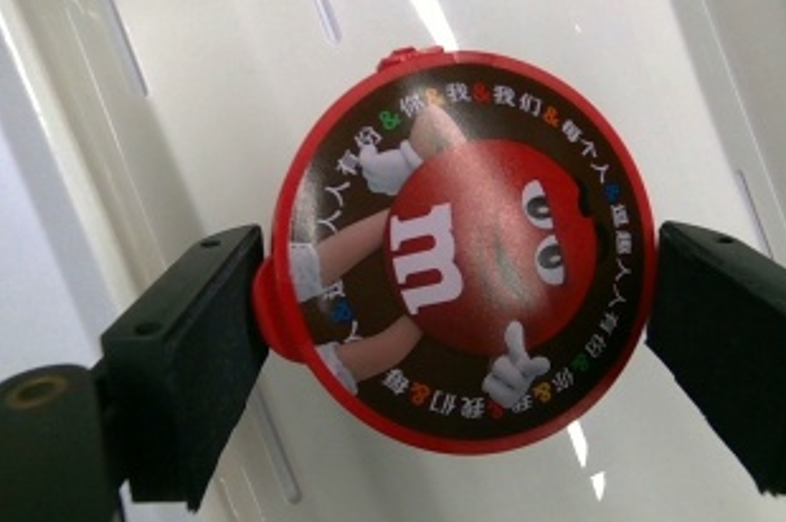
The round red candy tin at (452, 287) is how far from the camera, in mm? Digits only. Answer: 80
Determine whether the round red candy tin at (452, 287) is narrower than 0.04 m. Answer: No
